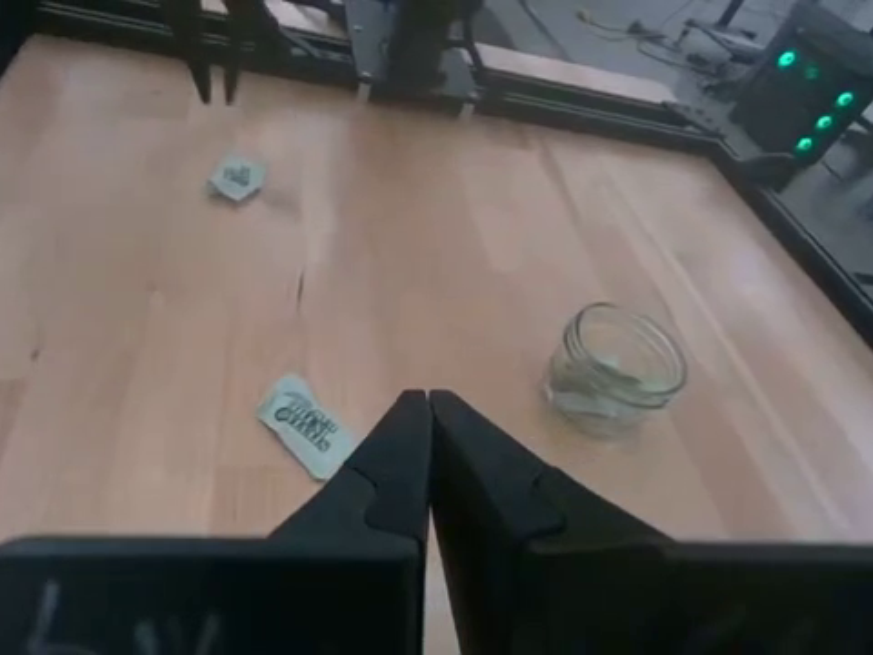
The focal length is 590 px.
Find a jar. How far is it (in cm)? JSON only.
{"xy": [615, 375], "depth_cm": 32.9}
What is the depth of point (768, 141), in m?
3.206
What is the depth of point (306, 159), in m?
0.477
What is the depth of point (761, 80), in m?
3.219
